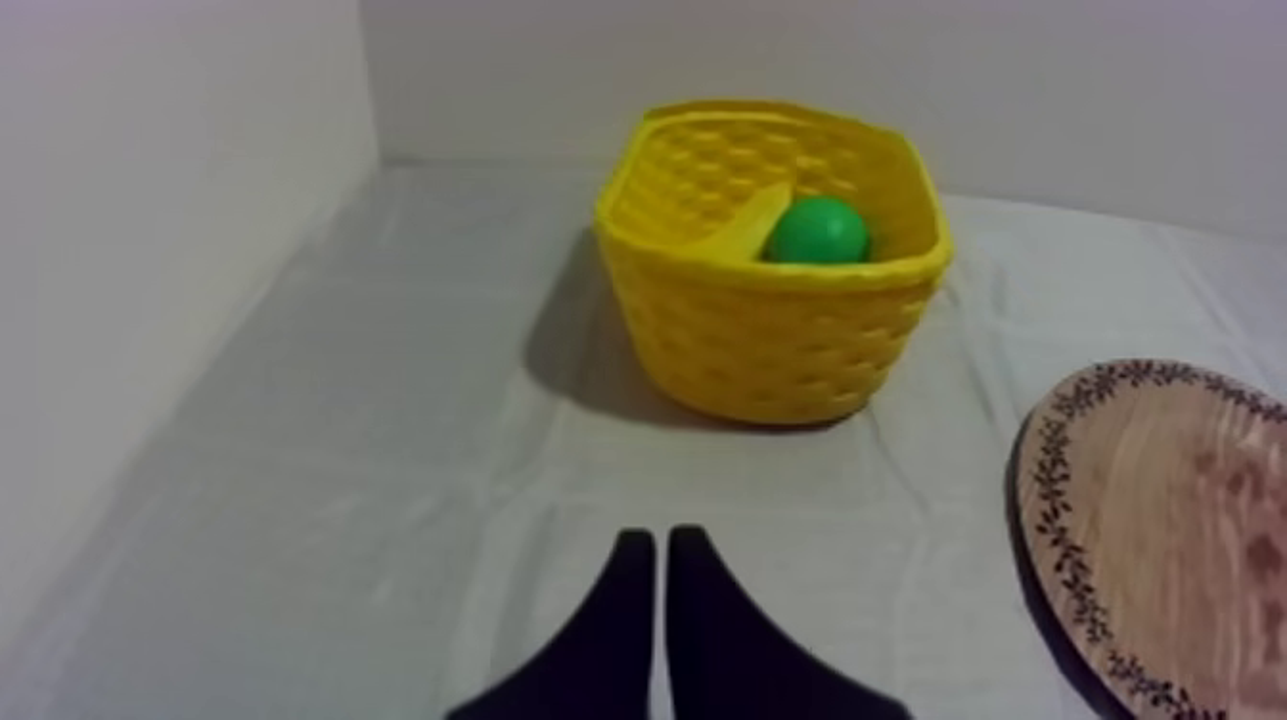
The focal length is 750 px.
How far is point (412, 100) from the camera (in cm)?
67.9
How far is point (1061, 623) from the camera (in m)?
0.282
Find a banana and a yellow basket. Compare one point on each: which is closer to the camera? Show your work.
Banana: at (753, 228), depth ~ 52.0 cm
Yellow basket: at (776, 345), depth ~ 36.3 cm
Depths: 36.3 < 52.0
Closer to the camera: yellow basket
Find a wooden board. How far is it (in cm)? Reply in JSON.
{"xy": [1169, 539], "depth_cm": 31.7}
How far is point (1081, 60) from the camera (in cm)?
56.8
